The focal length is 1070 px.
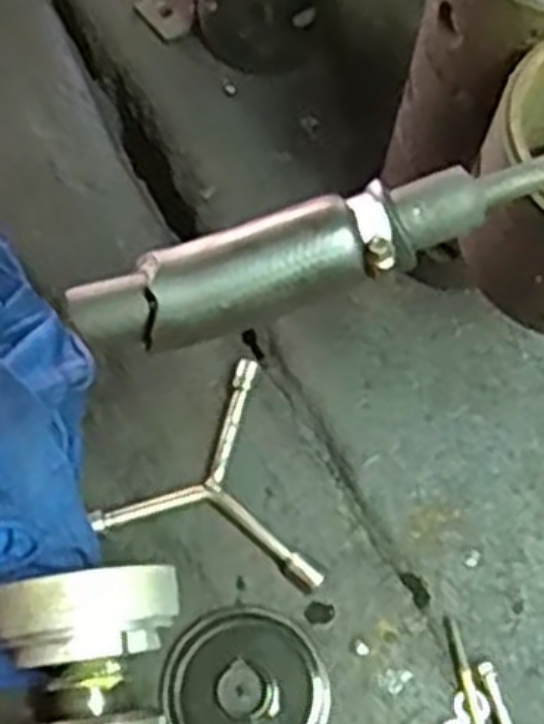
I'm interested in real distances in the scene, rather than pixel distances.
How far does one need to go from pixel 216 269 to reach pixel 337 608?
0.255 m

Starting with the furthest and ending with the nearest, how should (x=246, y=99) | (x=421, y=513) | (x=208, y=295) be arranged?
(x=246, y=99) → (x=421, y=513) → (x=208, y=295)

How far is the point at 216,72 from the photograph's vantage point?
0.626m

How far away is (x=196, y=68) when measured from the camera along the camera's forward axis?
24.67 inches

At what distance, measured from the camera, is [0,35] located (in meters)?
0.629

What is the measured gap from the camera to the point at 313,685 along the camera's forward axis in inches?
19.82

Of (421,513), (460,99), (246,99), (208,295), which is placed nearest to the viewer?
(208,295)

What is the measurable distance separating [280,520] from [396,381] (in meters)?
0.095

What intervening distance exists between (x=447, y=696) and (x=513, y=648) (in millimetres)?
39

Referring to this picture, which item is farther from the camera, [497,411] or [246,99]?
[246,99]

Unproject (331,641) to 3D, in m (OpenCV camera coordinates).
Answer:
(0.028, 0.132, 0.511)

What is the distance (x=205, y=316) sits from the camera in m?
0.312

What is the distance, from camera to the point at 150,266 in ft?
1.025

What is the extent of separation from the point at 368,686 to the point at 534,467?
13.5cm

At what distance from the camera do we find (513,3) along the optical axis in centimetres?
36.9

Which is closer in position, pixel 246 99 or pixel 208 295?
pixel 208 295

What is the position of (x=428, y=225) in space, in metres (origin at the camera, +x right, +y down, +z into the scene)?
(0.047, -0.041, 0.320)

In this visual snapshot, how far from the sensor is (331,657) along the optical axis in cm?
50.8

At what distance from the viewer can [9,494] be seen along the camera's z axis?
0.502m

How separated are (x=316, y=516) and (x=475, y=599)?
3.39 inches

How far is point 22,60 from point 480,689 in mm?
431

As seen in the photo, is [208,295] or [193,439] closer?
[208,295]

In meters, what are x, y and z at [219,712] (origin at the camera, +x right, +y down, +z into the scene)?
(-0.024, 0.163, 0.503)
